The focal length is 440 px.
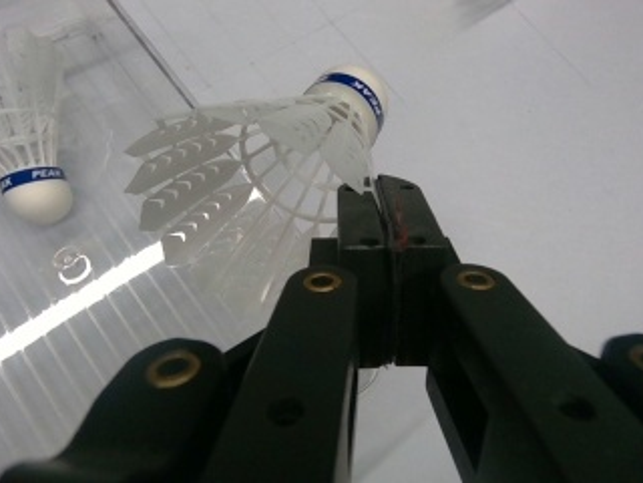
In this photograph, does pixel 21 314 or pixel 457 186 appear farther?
pixel 457 186

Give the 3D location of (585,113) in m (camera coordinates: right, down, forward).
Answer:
(0.174, -0.084, 0.275)

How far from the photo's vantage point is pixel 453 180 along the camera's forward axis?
0.252 m

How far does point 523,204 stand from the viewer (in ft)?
0.823

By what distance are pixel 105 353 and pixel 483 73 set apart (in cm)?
27.0

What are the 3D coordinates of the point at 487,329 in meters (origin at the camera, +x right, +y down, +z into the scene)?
(0.025, 0.013, 0.064)

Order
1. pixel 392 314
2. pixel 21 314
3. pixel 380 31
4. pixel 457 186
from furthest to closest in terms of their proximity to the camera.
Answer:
pixel 380 31 → pixel 457 186 → pixel 21 314 → pixel 392 314

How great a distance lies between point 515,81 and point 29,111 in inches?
10.69

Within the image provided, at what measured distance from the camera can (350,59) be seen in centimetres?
27.2

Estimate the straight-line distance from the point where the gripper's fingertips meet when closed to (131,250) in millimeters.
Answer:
159

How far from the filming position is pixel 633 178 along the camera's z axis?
0.863ft

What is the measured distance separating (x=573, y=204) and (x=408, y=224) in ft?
0.681

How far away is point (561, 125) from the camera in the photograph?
0.887 feet

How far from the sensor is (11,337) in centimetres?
20.8

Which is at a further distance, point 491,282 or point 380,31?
point 380,31

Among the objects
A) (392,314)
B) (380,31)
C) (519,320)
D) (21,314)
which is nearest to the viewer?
(519,320)

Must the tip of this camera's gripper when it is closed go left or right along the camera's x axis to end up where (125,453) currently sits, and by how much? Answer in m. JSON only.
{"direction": "left", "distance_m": 0.034}

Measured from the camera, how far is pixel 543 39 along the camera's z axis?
29.1cm

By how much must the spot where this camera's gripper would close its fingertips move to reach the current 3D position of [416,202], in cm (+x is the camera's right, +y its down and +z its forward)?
(1.2, -0.5, 0.1)

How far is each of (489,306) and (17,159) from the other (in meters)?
0.211

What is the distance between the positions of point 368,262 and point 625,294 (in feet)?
0.745

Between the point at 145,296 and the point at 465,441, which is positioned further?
the point at 145,296

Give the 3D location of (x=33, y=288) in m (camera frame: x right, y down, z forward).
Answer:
(-0.136, 0.022, 0.216)

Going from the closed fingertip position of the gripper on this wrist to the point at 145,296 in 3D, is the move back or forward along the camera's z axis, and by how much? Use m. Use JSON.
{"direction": "forward", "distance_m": 0.111}

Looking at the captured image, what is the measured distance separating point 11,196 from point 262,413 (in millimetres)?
199

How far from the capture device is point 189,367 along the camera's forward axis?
63mm

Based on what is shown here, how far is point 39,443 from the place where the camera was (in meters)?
0.196
